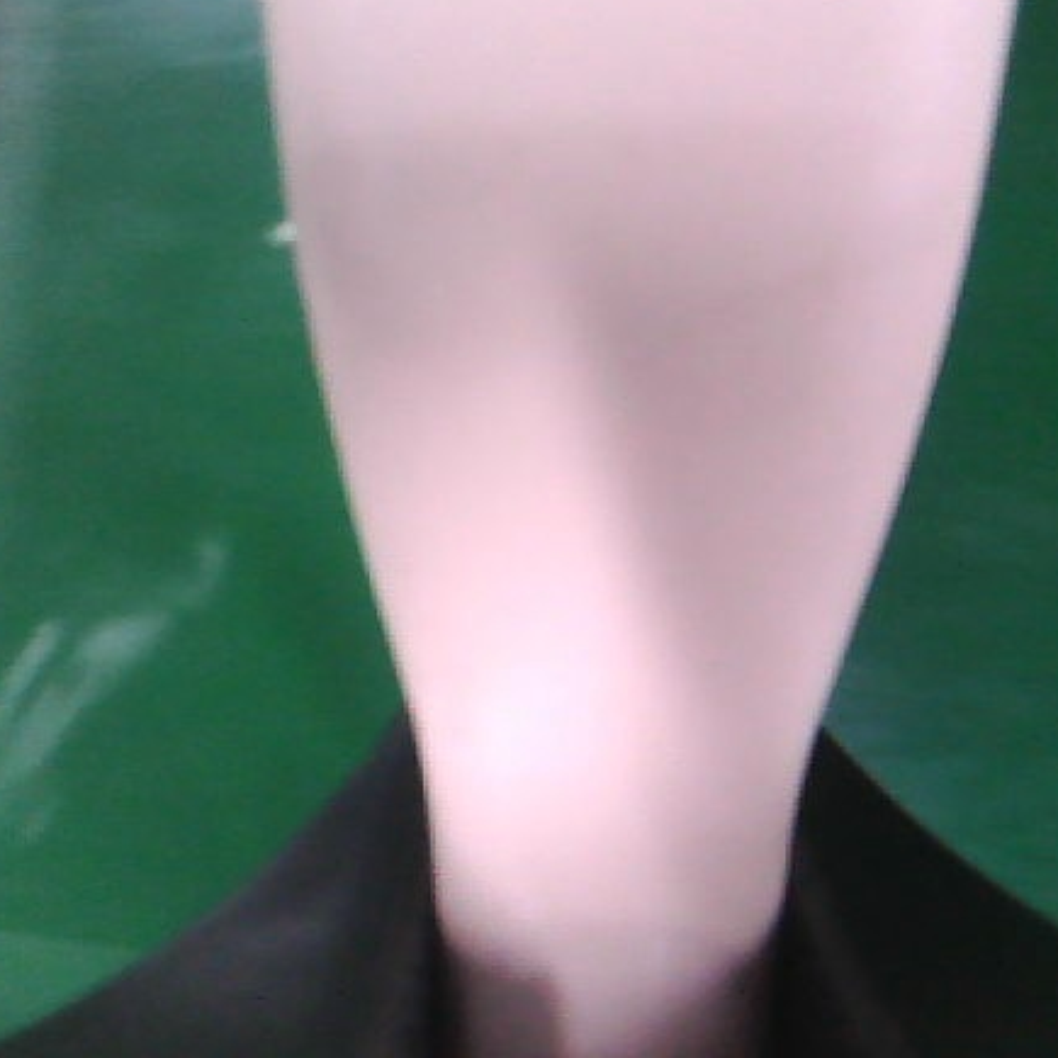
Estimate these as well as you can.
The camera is 16 cm above the work surface.
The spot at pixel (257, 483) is 0 cm above the work surface.
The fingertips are 6 cm off the work surface.
